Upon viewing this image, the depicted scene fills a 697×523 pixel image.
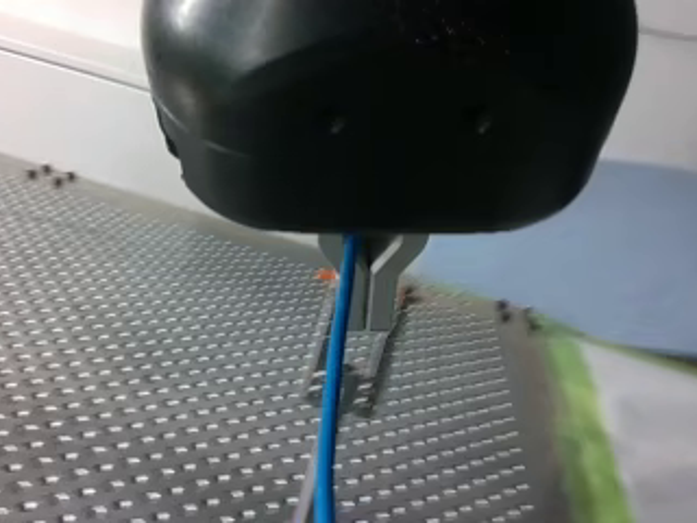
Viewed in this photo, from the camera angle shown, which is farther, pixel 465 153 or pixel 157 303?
pixel 157 303

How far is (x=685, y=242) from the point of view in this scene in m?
0.943

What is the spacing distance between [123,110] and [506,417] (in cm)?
96.3

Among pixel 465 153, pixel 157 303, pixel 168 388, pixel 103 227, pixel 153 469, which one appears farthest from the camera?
pixel 103 227

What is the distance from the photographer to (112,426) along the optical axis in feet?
1.260

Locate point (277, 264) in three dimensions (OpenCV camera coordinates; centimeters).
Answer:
(-7.3, 0.3, 67.9)

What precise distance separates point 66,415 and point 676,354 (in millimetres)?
639

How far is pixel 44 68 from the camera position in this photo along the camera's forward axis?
47.22 inches

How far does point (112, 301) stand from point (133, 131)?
786mm

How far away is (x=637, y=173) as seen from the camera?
1.116 metres

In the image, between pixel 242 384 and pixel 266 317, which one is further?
pixel 266 317

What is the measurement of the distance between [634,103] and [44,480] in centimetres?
121.1

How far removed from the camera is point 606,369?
65.9cm

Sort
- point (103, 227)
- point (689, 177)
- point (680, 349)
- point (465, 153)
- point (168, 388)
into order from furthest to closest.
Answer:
point (689, 177) → point (680, 349) → point (103, 227) → point (168, 388) → point (465, 153)

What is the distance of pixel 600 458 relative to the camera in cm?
49.9

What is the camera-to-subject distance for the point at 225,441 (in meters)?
0.401

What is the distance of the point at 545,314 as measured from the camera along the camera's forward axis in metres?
0.781

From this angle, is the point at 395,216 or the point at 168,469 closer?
the point at 395,216

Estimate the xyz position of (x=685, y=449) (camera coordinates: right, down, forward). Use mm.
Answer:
(273, 153, 549)

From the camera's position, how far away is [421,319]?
0.649 metres

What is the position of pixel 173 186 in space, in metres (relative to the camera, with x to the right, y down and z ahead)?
(-0.335, -0.144, 1.254)

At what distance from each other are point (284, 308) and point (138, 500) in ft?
0.897

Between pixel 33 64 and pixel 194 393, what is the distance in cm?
100.3
